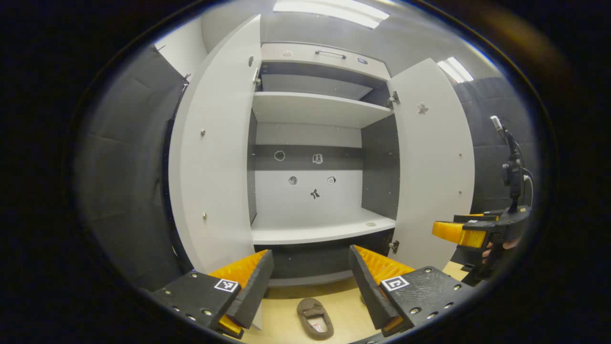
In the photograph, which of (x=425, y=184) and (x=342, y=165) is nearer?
(x=425, y=184)

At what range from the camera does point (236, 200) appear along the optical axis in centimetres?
26.6

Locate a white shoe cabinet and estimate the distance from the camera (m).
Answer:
(320, 233), 0.403 m

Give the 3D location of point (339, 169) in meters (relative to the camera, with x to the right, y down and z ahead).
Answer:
(0.152, -0.022, 0.680)

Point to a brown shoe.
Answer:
(314, 317)

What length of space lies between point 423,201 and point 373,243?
0.33 meters

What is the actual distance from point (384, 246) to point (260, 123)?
2.578 ft

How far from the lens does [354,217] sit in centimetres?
54.8

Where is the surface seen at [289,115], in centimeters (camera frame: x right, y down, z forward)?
(-7.0, -27.2, 58.5)

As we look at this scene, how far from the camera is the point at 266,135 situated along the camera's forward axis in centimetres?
63.8

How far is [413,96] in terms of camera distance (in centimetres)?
35.9

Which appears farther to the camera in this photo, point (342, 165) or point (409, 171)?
point (342, 165)

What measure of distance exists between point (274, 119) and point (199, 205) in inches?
22.79

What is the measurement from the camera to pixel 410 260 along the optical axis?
32.4 centimetres

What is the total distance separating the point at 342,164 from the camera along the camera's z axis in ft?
2.24

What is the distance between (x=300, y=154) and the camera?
65.6 centimetres

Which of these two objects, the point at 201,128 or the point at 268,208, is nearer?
the point at 201,128

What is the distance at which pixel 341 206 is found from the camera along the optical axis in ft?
2.22

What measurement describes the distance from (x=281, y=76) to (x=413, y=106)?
0.54 metres
